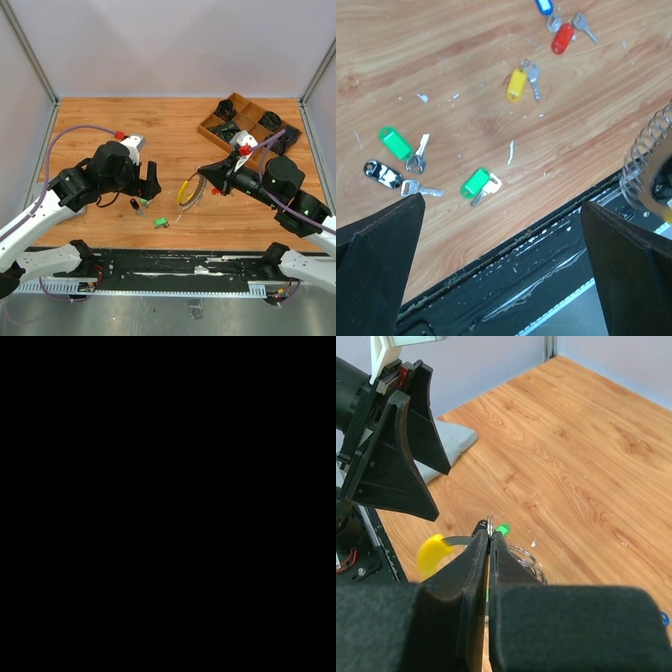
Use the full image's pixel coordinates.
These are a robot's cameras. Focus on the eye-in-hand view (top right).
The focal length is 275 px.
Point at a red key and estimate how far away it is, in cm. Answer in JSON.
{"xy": [561, 38], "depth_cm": 39.7}
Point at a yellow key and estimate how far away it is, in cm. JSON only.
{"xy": [516, 84], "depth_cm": 38.1}
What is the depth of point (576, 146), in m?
0.42
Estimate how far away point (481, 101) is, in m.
0.37
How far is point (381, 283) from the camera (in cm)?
10.1
